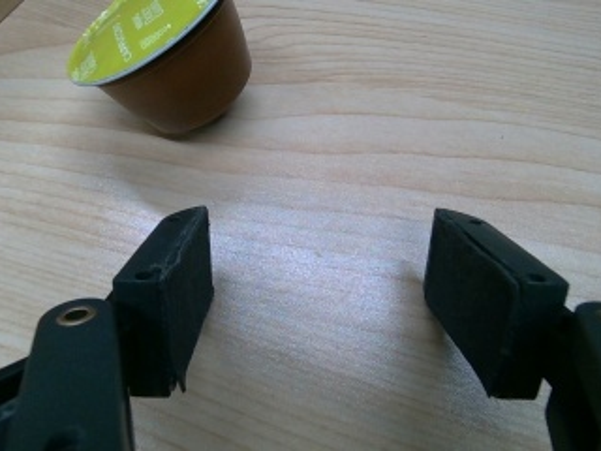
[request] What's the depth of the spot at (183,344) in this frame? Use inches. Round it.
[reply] 3 inches
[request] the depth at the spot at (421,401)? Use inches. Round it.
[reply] 4 inches
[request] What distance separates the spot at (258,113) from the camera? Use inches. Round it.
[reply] 5 inches
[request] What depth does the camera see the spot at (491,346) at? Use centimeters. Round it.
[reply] 7 centimeters
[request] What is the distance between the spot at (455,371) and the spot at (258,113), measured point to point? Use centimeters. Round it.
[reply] 10 centimeters
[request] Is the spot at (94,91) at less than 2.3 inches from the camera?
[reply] no
